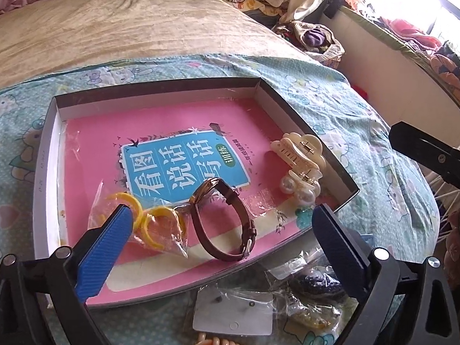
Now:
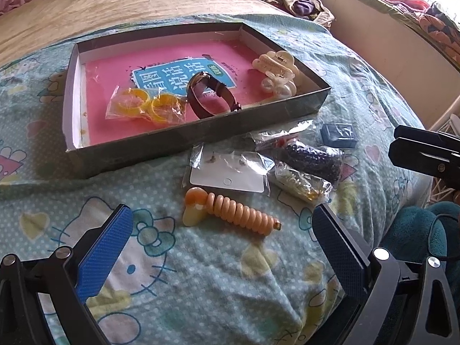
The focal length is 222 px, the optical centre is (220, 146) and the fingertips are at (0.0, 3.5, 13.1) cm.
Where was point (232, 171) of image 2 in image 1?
[240, 313]
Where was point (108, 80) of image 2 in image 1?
[91, 159]
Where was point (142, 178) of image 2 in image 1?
[139, 322]
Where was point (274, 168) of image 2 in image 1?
[286, 308]
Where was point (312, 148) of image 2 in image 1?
[329, 279]
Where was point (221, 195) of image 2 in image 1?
[226, 340]
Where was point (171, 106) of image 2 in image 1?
[170, 230]
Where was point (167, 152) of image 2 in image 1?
[166, 295]
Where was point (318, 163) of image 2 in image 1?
[331, 292]
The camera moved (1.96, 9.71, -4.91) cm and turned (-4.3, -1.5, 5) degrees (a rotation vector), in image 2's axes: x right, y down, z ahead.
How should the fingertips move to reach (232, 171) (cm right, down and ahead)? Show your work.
In image 1: (240, 313)
Lens distortion: too large to triangulate
Estimated depth ≈ 19.4 cm
Right of the camera = (x − centre x) × depth / focal length = (232 − 220) × 19.4 / 222 = 1.0 cm
Down from the camera = (y − centre y) × depth / focal length = (171 − 146) × 19.4 / 222 = 2.2 cm
From the fingertips = (right, down, depth) − fingertips = (1.0, 2.2, 19.4) − (0.0, 3.5, 13.1) = (1.0, -1.3, 6.3) cm
Would the fingertips close on that exact spot? no
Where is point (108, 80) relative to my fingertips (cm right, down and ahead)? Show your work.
In image 1: (91, 159)
Lens distortion: too large to triangulate
Estimated depth ≈ 25.7 cm
Right of the camera ≈ -14.9 cm
Down from the camera ≈ -8.8 cm
From the fingertips = (right, down, depth) − fingertips = (-14.9, -8.8, 25.7) − (0.0, 3.5, 13.1) = (-14.9, -12.3, 12.6) cm
Would the fingertips close on that exact spot? no
